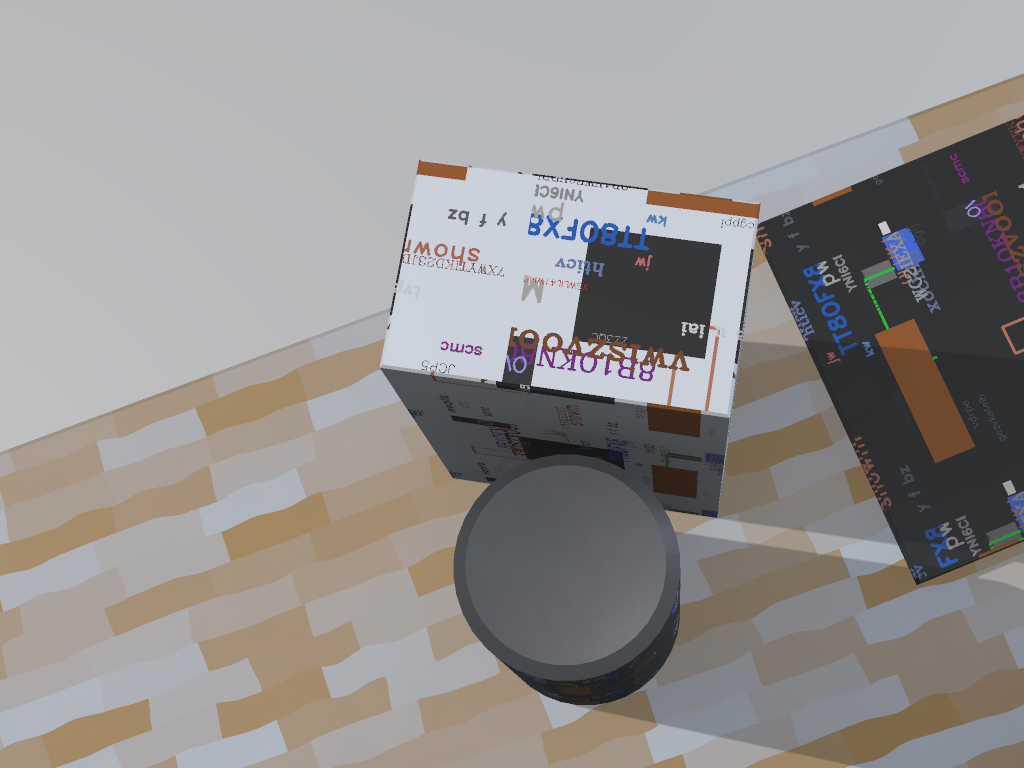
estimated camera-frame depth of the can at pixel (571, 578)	51.4 centimetres
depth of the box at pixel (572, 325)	48.6 centimetres
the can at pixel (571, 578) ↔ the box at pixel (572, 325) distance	7.7 centimetres
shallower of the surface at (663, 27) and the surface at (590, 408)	The surface at (590, 408)
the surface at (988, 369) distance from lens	63.0 centimetres
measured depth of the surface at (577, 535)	51.6 centimetres
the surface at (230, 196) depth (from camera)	136.0 centimetres
